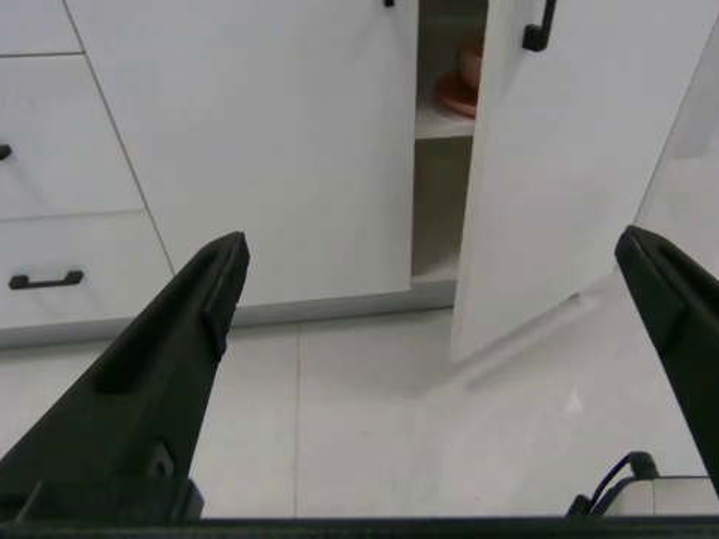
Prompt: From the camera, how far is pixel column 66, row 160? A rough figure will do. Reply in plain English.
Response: I'd estimate 27 inches.

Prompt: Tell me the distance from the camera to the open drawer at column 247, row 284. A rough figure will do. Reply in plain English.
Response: I don't see the open drawer anywhere in the frame.

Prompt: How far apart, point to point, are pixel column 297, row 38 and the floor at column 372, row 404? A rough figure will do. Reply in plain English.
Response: Around 21 inches, point to point.

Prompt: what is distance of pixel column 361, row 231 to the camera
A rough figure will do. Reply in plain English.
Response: It's roughly 30 inches from the lens.

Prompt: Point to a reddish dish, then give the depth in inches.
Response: column 459, row 83, 29 inches

